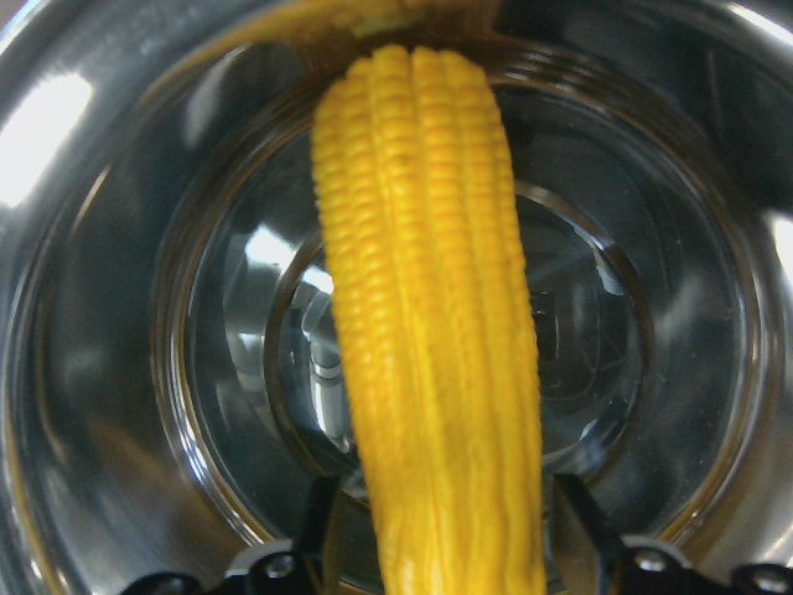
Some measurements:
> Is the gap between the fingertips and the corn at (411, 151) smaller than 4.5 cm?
No
